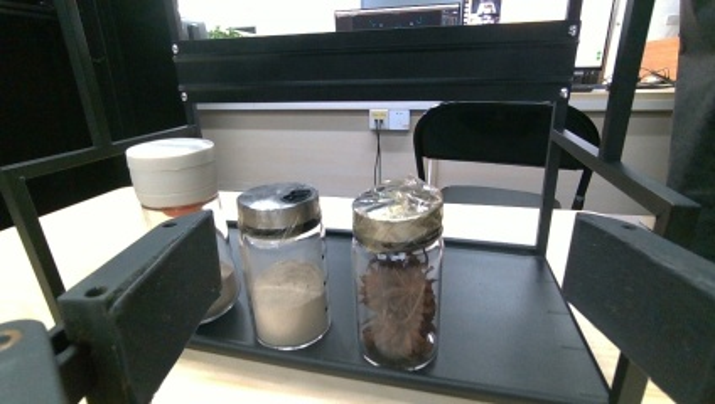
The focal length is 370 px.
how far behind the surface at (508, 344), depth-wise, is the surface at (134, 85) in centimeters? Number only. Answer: 121.1
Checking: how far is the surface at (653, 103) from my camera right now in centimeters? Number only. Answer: 138.3
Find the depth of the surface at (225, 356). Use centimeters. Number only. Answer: 29.7
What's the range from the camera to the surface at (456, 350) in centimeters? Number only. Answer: 28.2
